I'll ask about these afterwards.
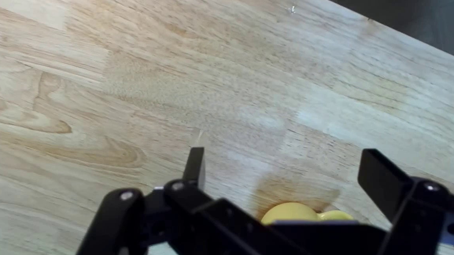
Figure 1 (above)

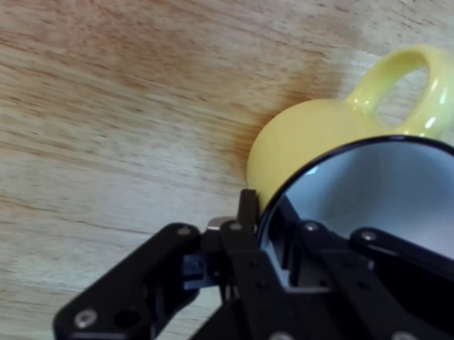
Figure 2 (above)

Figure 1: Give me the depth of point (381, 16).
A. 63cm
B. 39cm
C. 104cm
C.
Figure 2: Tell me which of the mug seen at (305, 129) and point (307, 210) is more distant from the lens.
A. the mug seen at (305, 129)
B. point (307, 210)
B.
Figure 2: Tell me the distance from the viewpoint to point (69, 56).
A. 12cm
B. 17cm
B.
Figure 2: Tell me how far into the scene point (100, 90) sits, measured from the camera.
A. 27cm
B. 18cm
B.
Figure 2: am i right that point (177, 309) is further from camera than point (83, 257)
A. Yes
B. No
B.
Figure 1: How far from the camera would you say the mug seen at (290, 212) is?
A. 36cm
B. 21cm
A.
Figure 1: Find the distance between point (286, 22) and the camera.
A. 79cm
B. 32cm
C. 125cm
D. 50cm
B.
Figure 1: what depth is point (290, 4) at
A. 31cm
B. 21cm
A.
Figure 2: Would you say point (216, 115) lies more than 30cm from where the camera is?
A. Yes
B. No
B.
